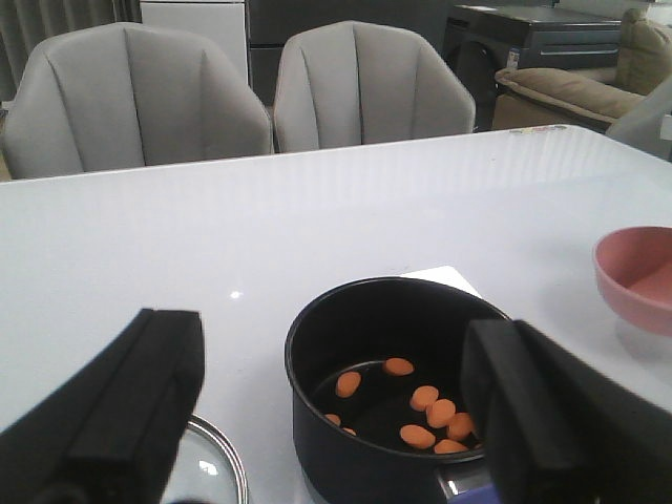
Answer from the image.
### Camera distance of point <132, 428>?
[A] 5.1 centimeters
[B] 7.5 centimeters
[B]

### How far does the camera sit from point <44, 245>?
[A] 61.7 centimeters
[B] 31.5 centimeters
[A]

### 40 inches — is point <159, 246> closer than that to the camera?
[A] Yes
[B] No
[A]

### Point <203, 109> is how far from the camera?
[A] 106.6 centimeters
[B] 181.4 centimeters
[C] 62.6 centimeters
[A]

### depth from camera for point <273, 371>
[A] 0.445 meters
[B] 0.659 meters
[A]

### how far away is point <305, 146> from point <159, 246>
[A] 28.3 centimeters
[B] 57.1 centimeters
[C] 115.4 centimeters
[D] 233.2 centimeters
[B]

